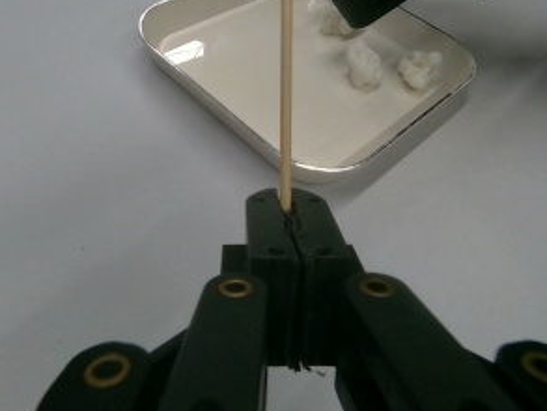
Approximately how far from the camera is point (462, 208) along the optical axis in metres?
0.198

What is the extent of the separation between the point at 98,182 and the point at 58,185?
17 mm

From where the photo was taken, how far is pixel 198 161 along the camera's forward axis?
188 millimetres

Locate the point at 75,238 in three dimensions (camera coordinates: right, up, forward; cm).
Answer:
(-7.9, -1.3, 15.6)

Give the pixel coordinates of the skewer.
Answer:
(286, 79)

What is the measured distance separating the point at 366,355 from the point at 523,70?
27.8 centimetres

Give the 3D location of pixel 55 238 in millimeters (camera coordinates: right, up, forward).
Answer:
(-87, -13, 155)

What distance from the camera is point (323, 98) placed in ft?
0.737

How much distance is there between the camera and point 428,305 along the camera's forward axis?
16.6 centimetres

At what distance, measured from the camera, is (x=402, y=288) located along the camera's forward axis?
0.239 ft

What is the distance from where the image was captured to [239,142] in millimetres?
199

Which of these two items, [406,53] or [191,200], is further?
[406,53]

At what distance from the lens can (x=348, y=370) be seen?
74 mm

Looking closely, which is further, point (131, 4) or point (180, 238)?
point (131, 4)

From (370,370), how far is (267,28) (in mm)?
236

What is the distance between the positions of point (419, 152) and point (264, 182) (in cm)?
8.5

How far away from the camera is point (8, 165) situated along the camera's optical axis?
0.170m

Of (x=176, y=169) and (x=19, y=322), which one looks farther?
(x=176, y=169)
